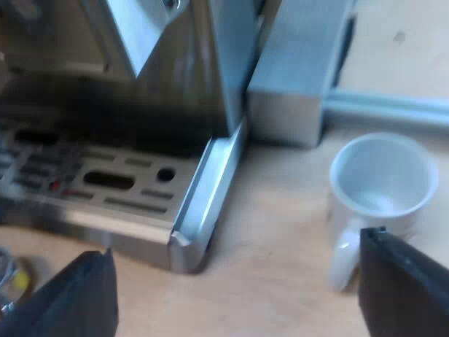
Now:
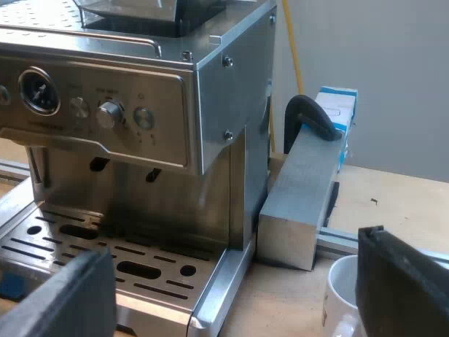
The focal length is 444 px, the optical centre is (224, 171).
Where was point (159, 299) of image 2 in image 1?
[134, 216]
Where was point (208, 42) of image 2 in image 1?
out of view
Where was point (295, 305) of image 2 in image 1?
[300, 191]
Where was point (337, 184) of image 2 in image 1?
[352, 20]
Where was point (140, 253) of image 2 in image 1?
[109, 158]
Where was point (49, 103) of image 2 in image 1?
out of view
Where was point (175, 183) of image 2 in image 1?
hidden
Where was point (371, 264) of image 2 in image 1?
on the gripper
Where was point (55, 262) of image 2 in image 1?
[14, 181]
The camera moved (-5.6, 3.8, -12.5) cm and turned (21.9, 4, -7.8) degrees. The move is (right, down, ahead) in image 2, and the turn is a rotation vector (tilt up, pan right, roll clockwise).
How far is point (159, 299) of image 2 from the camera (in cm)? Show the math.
Same point in image 1: (134, 216)
Lens distortion: small
Without the rotation = (134, 216) rotated by (-21.9, -4, 7.8) degrees = (69, 388)
Disparity in x = 69 - 159 = -90 px
Pixels from centre = 69 - 224 = -155 px
Depth = (focal length * move right - pixels from centre * move ahead) / disparity = (444 * (-5.6) - (-155) * (-12.5)) / (-90) = (-2486.4 - 1937.5) / (-90) = -4423.9 / (-90) = 49.2 cm
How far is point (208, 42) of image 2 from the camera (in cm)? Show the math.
Same point in image 1: out of view, so can't triangulate
Depth by eye: about 38.5 cm
